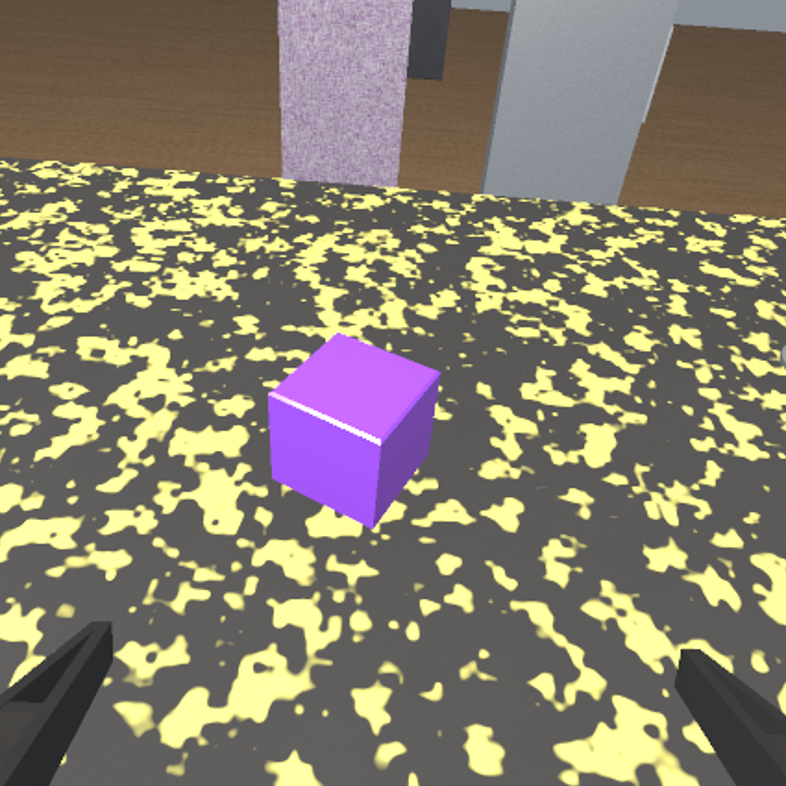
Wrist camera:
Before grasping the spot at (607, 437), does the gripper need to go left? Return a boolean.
False
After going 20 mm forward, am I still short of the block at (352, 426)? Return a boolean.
True
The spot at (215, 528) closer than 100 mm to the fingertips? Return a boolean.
True
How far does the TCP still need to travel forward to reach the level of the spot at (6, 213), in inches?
6.6 in.
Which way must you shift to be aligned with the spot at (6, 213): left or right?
Left!
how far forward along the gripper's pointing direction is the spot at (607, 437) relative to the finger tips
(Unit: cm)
Estimated 7.3 cm.
